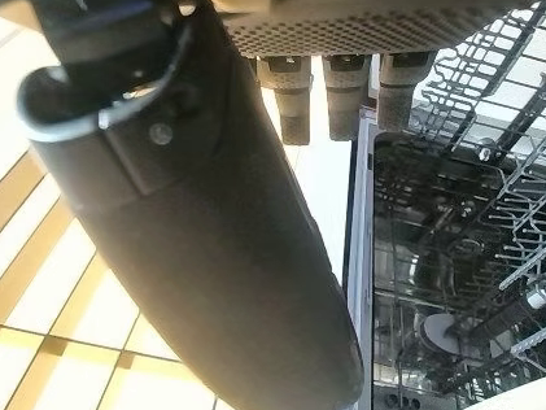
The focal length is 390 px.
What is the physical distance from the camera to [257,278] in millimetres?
64

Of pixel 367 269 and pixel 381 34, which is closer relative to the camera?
pixel 381 34

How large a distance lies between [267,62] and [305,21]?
0.148 feet

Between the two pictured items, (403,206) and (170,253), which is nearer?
(170,253)

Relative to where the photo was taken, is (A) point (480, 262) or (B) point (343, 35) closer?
(B) point (343, 35)

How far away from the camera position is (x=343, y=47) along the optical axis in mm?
80

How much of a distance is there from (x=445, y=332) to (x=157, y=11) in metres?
0.467

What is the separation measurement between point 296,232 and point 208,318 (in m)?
0.021

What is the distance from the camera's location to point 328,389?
0.079m

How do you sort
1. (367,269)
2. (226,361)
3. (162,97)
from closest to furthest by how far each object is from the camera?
(162,97)
(226,361)
(367,269)

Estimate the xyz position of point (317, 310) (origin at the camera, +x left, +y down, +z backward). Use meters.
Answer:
(-0.008, 0.020, -0.072)

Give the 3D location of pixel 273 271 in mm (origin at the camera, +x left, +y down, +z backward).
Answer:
(0, 11, -64)

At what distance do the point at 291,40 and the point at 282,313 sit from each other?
5.1 centimetres

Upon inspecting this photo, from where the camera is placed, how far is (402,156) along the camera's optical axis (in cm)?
54.1

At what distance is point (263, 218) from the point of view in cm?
6.1

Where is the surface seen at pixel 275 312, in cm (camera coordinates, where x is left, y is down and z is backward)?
(-0.1, 1.9, -6.8)

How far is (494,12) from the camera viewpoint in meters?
0.061

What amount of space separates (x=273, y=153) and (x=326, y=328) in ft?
0.119

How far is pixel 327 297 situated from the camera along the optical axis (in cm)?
7.3

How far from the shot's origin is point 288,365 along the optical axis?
7.3cm

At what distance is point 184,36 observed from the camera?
0.167 ft

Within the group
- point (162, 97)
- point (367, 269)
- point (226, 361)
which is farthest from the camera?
point (367, 269)
